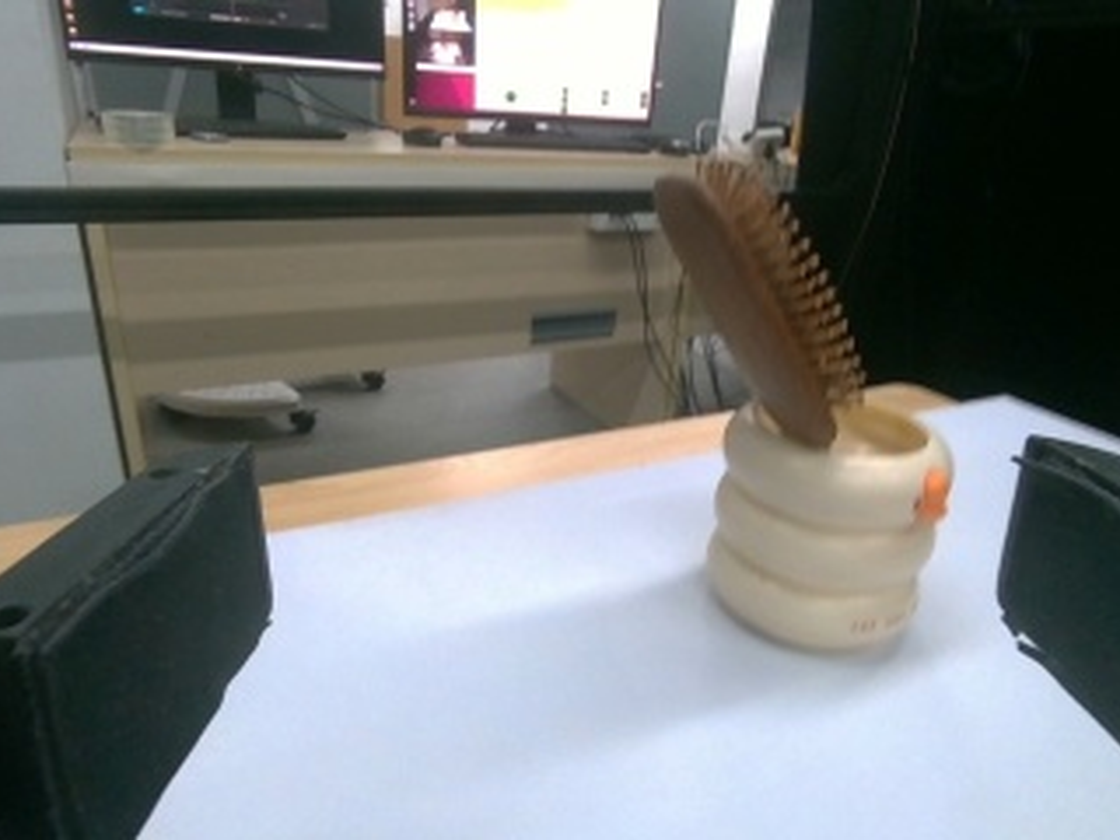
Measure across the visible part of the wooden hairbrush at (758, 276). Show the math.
Actual span ≈ 11.3 cm
Edges: (699, 168), (835, 417)
Span in pixels = √((835 − 699)² + (417 − 168)²) = 284 px
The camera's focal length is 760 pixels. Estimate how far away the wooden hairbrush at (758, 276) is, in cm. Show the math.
Distance from the camera = focal length × actual span / span in pixels = 760 × 11.3 / 284 = 30.2 cm
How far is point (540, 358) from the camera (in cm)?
256.3
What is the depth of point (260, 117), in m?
1.736
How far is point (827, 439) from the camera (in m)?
0.316
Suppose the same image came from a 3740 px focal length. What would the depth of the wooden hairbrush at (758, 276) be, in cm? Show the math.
Distance from the camera = focal length × actual span / span in pixels = 3740 × 11.3 / 284 = 148.8 cm
